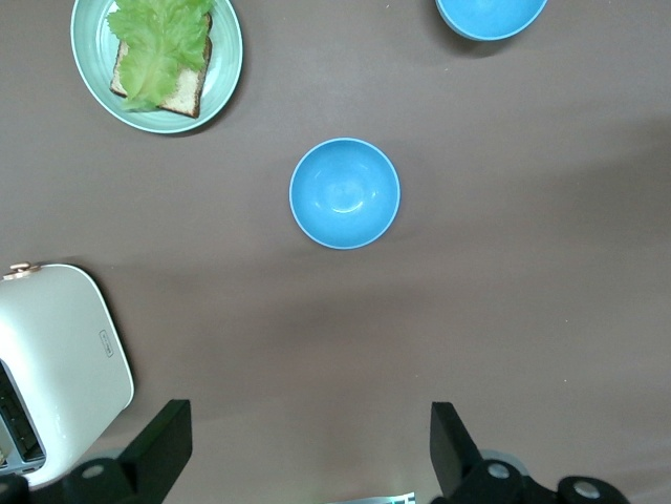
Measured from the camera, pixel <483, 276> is 58 centimeters away.
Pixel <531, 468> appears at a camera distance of 66 centimeters.
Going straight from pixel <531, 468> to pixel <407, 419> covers 23 centimeters.
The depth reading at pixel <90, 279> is 56 centimeters.
